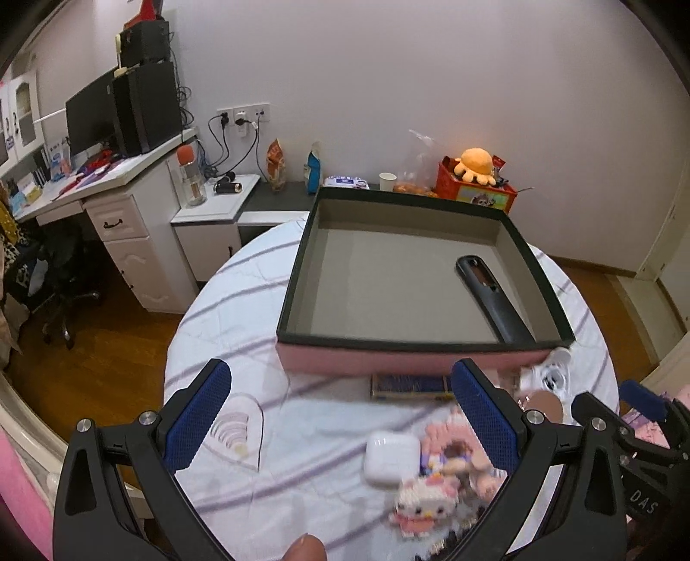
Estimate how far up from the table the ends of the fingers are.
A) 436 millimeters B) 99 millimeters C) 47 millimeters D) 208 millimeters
B) 99 millimeters
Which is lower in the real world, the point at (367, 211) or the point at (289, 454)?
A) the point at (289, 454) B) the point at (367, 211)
A) the point at (289, 454)
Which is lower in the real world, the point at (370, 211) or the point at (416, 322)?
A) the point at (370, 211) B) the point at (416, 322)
B) the point at (416, 322)
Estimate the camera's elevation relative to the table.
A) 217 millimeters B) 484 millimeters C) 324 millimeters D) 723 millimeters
A) 217 millimeters
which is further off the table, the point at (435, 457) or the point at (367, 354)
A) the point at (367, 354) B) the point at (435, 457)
A) the point at (367, 354)
